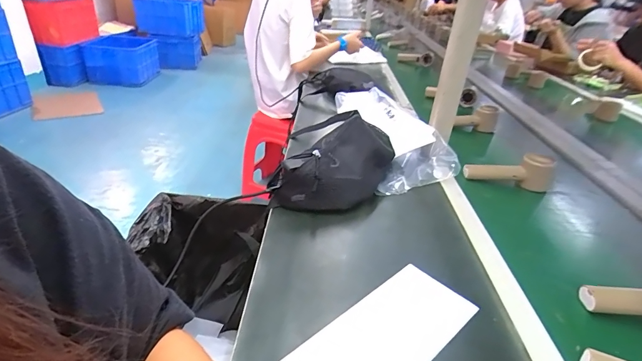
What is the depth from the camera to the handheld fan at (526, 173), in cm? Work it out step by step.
Edge pixels: (465, 164), (553, 181)
Real span across the view ≈ 17.7 cm
Span in the image = √((553 - 465)² + (181 - 164)²) = 90 px
Focal length ≈ 360 px
Distance from the camera = focal length × real span / span in the image = 360 × 17.7 / 90 = 70.8 cm
